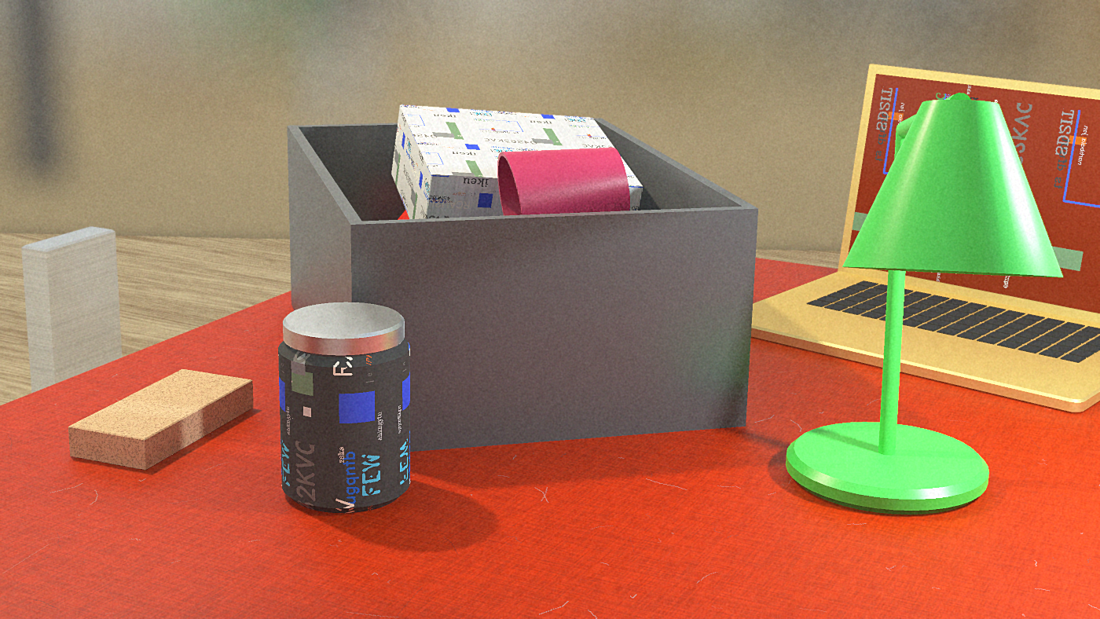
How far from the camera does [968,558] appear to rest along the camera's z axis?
3.359 feet

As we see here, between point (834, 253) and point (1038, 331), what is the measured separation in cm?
355.3

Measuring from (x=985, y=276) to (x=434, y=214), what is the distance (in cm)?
56.3

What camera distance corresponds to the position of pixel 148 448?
113.4cm

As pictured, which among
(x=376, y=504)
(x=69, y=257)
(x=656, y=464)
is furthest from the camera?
(x=69, y=257)

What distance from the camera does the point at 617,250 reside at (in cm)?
117.8

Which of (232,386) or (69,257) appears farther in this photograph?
(69,257)

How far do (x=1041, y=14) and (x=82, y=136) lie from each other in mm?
2881

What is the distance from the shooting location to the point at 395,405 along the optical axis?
1064mm

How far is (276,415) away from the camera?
124.5 centimetres

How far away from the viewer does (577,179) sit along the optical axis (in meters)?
1.237

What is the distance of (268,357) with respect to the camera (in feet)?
4.534

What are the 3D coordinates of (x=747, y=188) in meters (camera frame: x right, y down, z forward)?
(0.600, -0.366, 4.957)

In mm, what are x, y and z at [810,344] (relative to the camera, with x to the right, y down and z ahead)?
(228, 31, 1427)

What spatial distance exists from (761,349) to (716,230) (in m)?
0.264

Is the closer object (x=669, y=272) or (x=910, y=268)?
(x=910, y=268)

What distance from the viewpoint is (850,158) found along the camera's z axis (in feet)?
16.172
